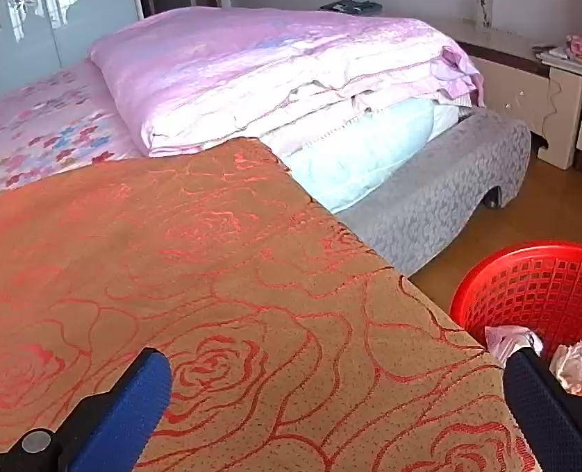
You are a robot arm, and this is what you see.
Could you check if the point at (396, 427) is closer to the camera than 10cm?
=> no
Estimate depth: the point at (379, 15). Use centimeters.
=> Approximately 228.0cm.
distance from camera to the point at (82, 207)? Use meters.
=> It's about 0.400m away.
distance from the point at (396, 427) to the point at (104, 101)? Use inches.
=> roughly 50.4in
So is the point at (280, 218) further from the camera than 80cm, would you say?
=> no
